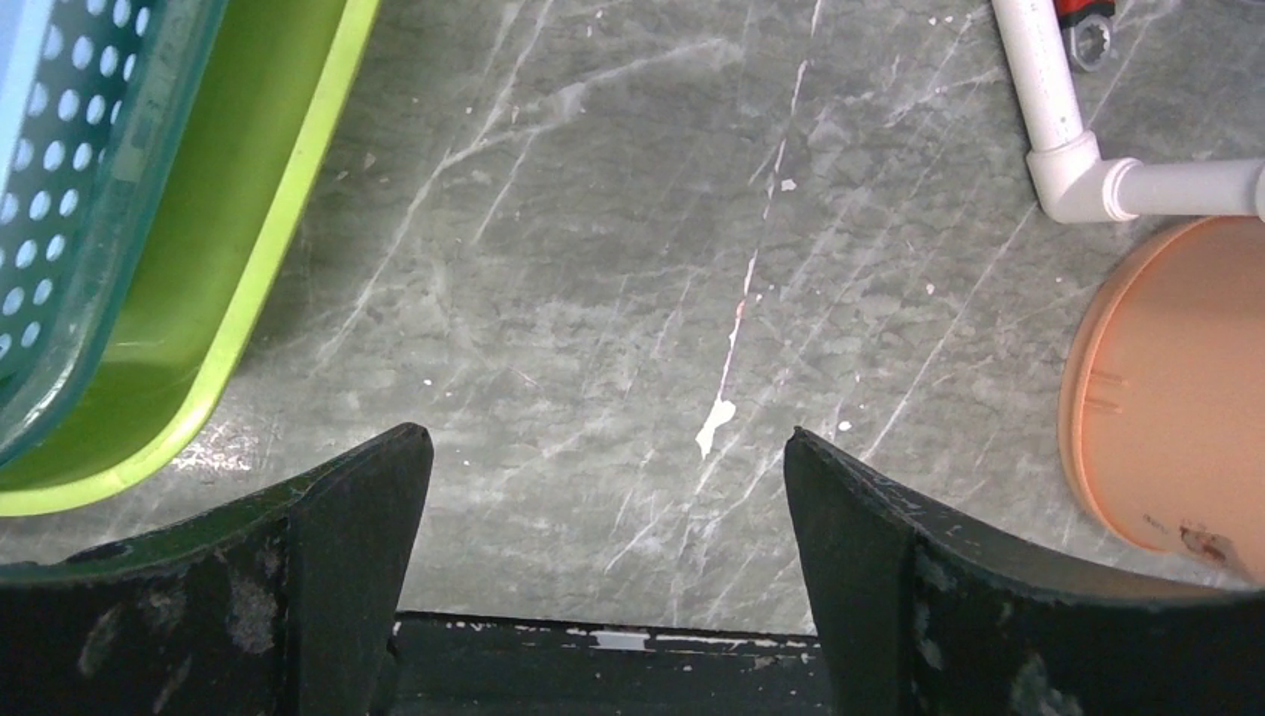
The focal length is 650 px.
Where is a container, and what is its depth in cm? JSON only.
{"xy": [1161, 402], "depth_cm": 36.8}
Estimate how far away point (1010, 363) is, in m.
0.40
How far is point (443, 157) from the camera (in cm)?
28.9
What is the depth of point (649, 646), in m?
0.37
